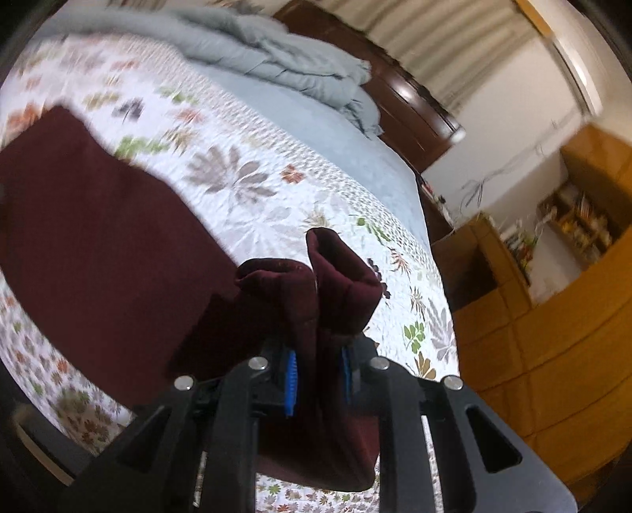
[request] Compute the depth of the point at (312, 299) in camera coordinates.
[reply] 9.8 centimeters
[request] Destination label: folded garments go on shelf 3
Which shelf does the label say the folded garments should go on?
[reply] The label says they should go on shelf 3.
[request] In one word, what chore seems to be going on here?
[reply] Folding
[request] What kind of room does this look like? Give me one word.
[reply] Bedroom
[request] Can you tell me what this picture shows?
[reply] A two-jawed gripper is pinching a dark maroon piece of fabric on a bed covered with floral bedding, with a grey duvet and wooden furniture behind it.
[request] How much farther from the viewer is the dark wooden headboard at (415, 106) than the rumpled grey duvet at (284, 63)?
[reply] 67.9 centimeters
